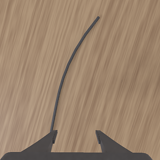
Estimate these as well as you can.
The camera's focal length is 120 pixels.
how far between the spot at (9, 146) and the spot at (54, 68)
(in inches) Answer in a sentence.
=> A straight line from the spot at (9, 146) to the spot at (54, 68) would be 7.4 inches long.
Please report the distance between the lens and the spot at (97, 77). (in inches) Answer in a sentence.
=> The spot at (97, 77) sits 9.1 inches from the camera.
Where along the depth axis is the spot at (54, 68), counting from the camera? (in inches) Answer in a sentence.
=> The spot at (54, 68) appears at a camera distance of 9.1 inches.
How far is the spot at (0, 107) from the spot at (97, 85)? (in inches) Answer in a sentence.
=> The actual distance between the spot at (0, 107) and the spot at (97, 85) is close to 8.0 inches.
how far away is the spot at (0, 107) from the camera in this shot
(in inches) Answer in a sentence.
=> The camera sees the spot at (0, 107) at a depth of 9.3 inches.
i need the depth for the spot at (113, 74)
(in inches) Answer in a sentence.
=> The distance from the camera to the spot at (113, 74) comes out to 9.1 inches.
